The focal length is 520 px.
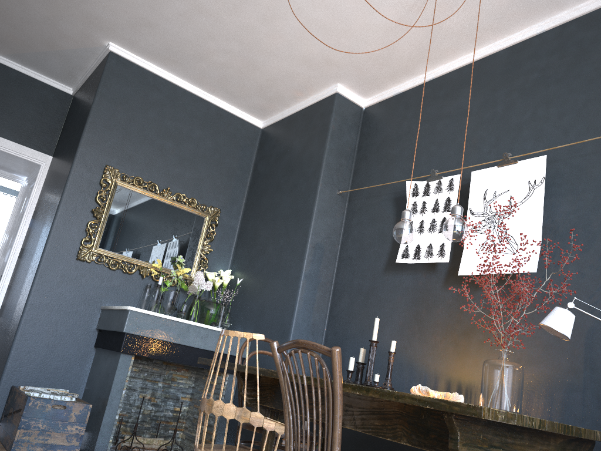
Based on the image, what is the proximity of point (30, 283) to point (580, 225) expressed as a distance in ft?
11.7

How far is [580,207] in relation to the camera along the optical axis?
102 inches

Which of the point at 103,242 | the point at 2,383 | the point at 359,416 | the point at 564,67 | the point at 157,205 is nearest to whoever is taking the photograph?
the point at 359,416

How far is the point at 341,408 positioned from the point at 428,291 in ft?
6.10

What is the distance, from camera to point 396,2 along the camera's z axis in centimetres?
318

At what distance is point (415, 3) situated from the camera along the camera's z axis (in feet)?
10.4

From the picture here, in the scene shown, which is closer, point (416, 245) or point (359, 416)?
point (359, 416)

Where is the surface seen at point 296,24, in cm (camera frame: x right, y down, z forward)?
(-3, -143, 355)

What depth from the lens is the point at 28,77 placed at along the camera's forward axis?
4.87 metres

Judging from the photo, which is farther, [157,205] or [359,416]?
[157,205]

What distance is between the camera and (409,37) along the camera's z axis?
3462 millimetres

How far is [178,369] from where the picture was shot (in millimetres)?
4210

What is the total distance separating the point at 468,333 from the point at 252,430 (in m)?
1.27

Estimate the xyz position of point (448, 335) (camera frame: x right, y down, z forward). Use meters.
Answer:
(0.84, 0.58, 2.97)

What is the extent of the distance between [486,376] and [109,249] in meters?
2.89

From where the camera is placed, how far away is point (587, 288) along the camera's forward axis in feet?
8.02

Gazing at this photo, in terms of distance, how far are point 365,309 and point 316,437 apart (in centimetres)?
107

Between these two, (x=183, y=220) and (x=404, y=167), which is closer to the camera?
(x=404, y=167)

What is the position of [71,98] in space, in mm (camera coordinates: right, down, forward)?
(-2238, -1316, 5082)

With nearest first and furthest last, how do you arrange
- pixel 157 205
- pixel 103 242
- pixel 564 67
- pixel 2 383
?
pixel 564 67, pixel 2 383, pixel 103 242, pixel 157 205

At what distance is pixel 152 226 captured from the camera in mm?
4229

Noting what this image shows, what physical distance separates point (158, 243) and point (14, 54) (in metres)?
2.22

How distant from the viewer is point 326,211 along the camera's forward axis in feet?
13.0
